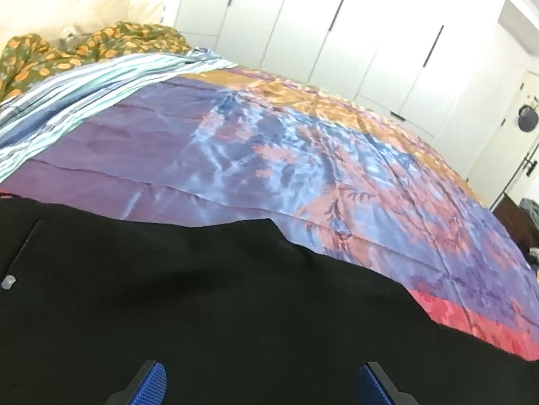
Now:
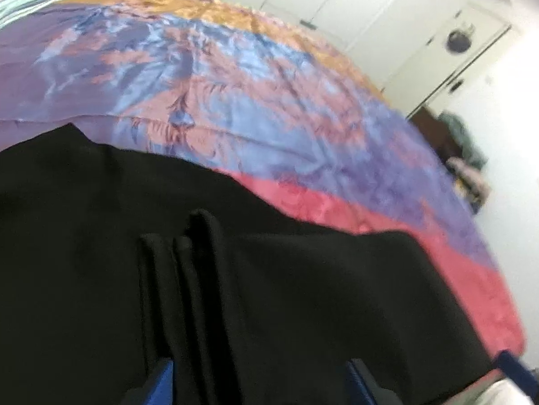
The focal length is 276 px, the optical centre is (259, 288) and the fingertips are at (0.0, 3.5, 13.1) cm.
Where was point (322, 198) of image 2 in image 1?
[446, 305]
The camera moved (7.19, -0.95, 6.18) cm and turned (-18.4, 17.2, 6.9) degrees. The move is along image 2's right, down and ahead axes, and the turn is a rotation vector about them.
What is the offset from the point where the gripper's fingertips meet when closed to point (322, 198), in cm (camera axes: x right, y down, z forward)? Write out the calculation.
In image 1: (446, 305)
Lens distortion: too large to triangulate
Estimated depth ≈ 28.3 cm
Right of the camera ≈ 6.9 cm
Down from the camera ≈ -9.7 cm
From the fingertips = (right, down, depth) − fingertips = (6.9, -9.7, 28.3) − (0.0, 3.5, 13.1) = (6.9, -13.2, 15.2) cm
Between the fingers? no
